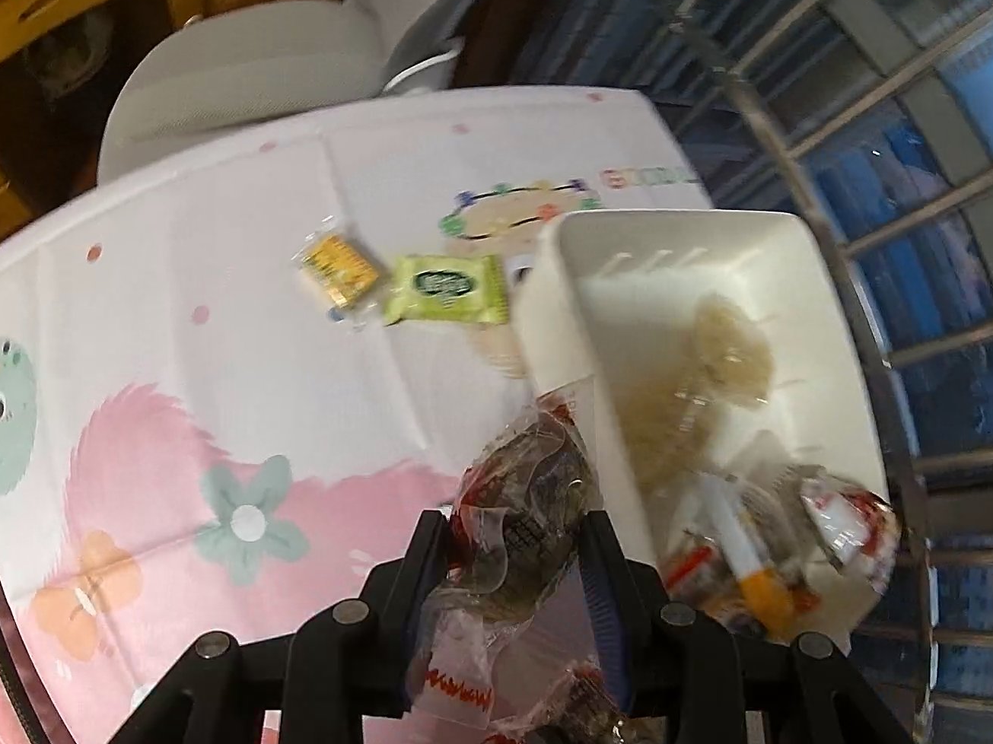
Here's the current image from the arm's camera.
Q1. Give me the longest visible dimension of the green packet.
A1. 7 cm

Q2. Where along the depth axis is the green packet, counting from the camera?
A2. 28 cm

